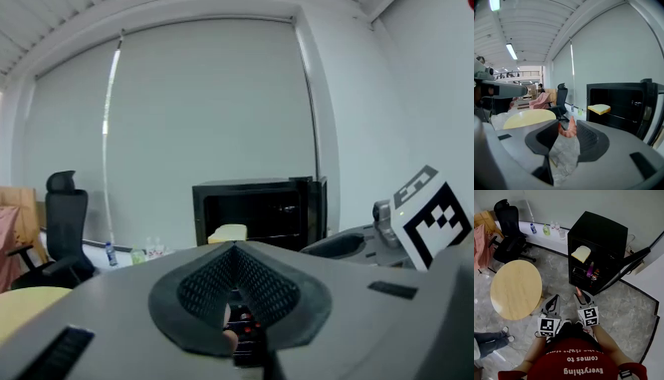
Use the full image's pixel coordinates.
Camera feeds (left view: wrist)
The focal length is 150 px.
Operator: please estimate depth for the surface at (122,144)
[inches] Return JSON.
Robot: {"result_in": 39.1}
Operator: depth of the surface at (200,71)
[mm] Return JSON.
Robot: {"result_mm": 948}
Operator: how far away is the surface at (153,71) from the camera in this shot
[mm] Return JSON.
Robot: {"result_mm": 917}
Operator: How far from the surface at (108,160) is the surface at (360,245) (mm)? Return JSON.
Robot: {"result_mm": 1508}
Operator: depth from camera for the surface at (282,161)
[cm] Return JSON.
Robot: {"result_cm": 108.8}
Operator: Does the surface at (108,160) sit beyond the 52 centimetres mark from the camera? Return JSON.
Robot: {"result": true}
